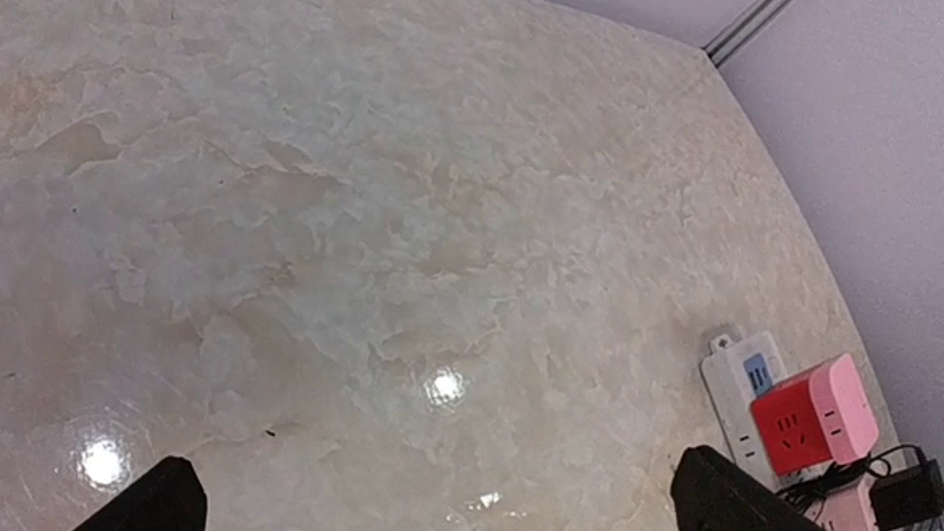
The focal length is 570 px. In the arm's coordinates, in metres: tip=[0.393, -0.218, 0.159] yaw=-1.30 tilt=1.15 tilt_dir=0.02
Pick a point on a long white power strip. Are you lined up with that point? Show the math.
Long white power strip: pixel (741, 368)
Spot straight below the gripper: (262, 528)
Error right in the picture ≈ 0.316 m
Error up in the picture ≈ 0.099 m
Picture right, in the arm's axes = (cos(yaw), sin(yaw)) = (cos(-1.30), sin(-1.30)) = (0.267, -0.964)
Picture up, in the arm's axes = (-sin(yaw), cos(yaw)) = (0.964, 0.267)
Move = error right * picture right + error up * picture up = 0.316 * (0.267, -0.964) + 0.099 * (0.964, 0.267) = (0.180, -0.278) m
Target = tip + move = (0.393, -0.218) + (0.180, -0.278) = (0.573, -0.496) m
Distance to move = sqrt(0.180^2 + (-0.278)^2) = 0.331 m
Lined up (within 0.02 m)? 0.331 >= 0.02, so no
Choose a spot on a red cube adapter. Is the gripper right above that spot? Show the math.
Red cube adapter: pixel (812, 420)
Spot straight below the gripper: (262, 528)
Error right in the picture ≈ 0.316 m
Error up in the picture ≈ 0.043 m
Picture right, in the arm's axes = (cos(yaw), sin(yaw)) = (cos(-1.30), sin(-1.30)) = (0.267, -0.964)
Picture up, in the arm's axes = (-sin(yaw), cos(yaw)) = (0.964, 0.267)
Move = error right * picture right + error up * picture up = 0.316 * (0.267, -0.964) + 0.043 * (0.964, 0.267) = (0.126, -0.293) m
Target = tip + move = (0.393, -0.218) + (0.126, -0.293) = (0.519, -0.511) m
Distance to move = sqrt(0.126^2 + (-0.293)^2) = 0.319 m
Lined up (within 0.02 m)? 0.319 >= 0.02, so no
